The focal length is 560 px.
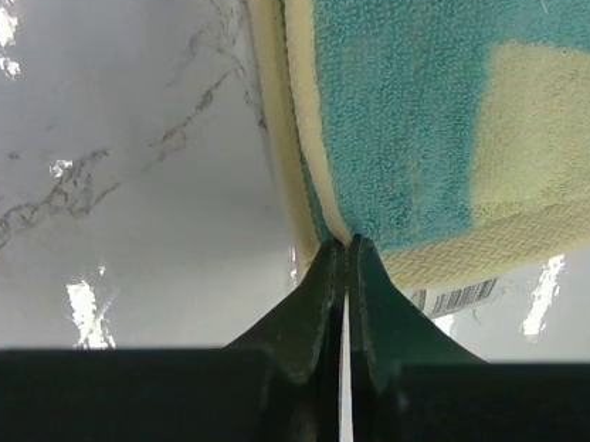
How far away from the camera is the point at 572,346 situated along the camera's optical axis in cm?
22.5

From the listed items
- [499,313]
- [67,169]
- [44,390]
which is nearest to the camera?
[44,390]

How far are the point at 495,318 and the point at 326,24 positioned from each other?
0.131 metres

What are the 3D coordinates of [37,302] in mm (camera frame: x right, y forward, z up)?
(-63, 145, -20)

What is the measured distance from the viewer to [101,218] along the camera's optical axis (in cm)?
13.6

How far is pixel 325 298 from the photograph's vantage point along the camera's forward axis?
0.341 feet

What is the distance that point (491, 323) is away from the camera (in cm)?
20.1

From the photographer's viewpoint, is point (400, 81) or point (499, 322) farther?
point (499, 322)

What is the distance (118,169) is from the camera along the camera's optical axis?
130 millimetres

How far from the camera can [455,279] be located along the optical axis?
0.167 meters

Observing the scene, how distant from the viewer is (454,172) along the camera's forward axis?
0.148m

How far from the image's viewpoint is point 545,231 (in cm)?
17.0

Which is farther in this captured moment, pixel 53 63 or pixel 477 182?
pixel 477 182

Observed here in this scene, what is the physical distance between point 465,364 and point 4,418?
0.027 metres

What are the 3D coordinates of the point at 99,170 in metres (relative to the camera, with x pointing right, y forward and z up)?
(-0.044, 0.129, 0.012)

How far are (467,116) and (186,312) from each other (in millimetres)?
93

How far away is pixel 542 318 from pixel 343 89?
0.442 feet
